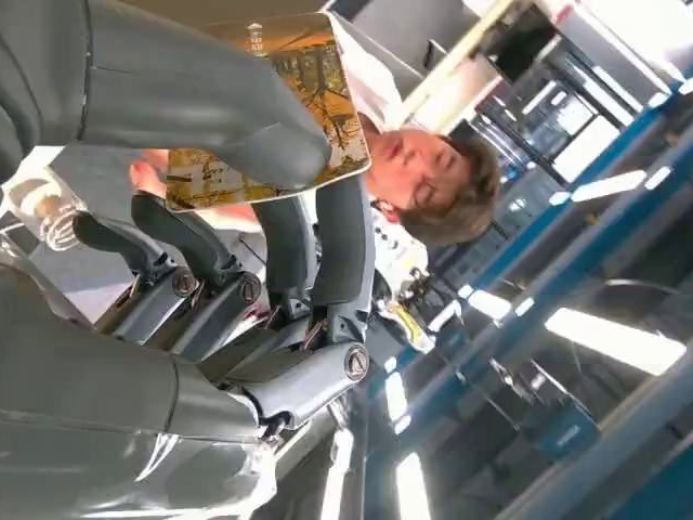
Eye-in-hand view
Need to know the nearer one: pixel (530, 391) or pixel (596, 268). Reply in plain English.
Pixel (530, 391) is in front.
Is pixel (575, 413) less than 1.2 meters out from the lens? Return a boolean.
False
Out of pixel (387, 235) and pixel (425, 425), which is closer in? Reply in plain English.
Pixel (387, 235) is in front.
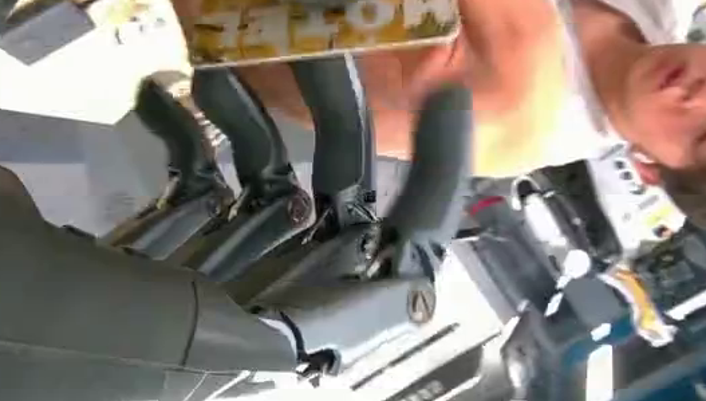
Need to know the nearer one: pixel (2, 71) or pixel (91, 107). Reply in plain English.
Pixel (2, 71) is in front.
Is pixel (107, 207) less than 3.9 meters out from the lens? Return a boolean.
True
